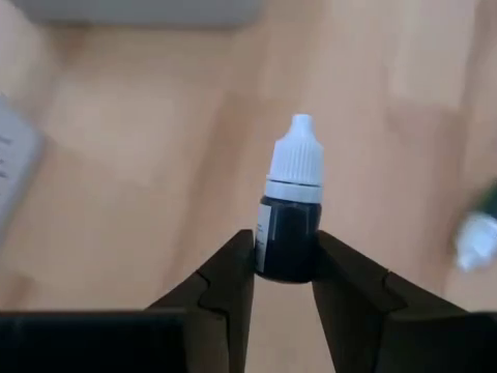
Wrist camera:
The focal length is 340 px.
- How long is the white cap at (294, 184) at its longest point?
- 2.6 centimeters
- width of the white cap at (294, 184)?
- 1.4 centimeters
